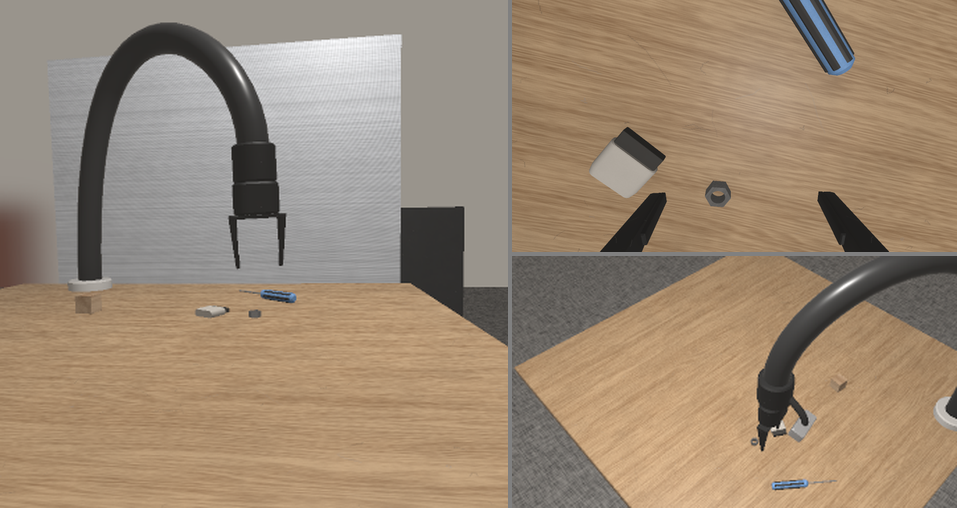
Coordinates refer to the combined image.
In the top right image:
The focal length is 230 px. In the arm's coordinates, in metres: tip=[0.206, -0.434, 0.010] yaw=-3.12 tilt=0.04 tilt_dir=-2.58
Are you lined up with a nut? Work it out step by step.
Nut: pixel (717, 198)
Where the gripper would land: (737, 135)
Error right in the image ~ -0.016 m
Error up in the image ~ -0.049 m
Image right, in the arm's axes = (cos(yaw), sin(yaw)) = (cos(-3.12), sin(-3.12)) = (-1.000, -0.022)
Image up, in the arm's axes = (-sin(yaw), cos(yaw)) = (0.022, -1.000)
Move = error right * image right + error up * image up = -0.016 * (-1.000, -0.022) + (-0.049) * (0.022, -1.000) = (0.015, 0.049) m
Target = tip + move = (0.206, -0.434) + (0.015, 0.049) = (0.221, -0.385) m
Distance to move = sqrt(0.015**2 + 0.049**2) = 0.051 m
Lined up (within 0.02 m)? 0.051 >= 0.02, so no
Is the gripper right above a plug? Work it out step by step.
Plug: pixel (626, 163)
Where the gripper would land: (737, 135)
Error right in the image ~ -0.072 m
Error up in the image ~ -0.013 m
Image right, in the arm's axes = (cos(yaw), sin(yaw)) = (cos(-3.12), sin(-3.12)) = (-1.000, -0.022)
Image up, in the arm's axes = (-sin(yaw), cos(yaw)) = (0.022, -1.000)
Move = error right * image right + error up * image up = -0.072 * (-1.000, -0.022) + (-0.013) * (0.022, -1.000) = (0.072, 0.015) m
Target = tip + move = (0.206, -0.434) + (0.072, 0.015) = (0.278, -0.419) m
Distance to move = sqrt(0.072**2 + 0.015**2) = 0.074 m
Lined up (within 0.02 m)? 0.074 >= 0.02, so no
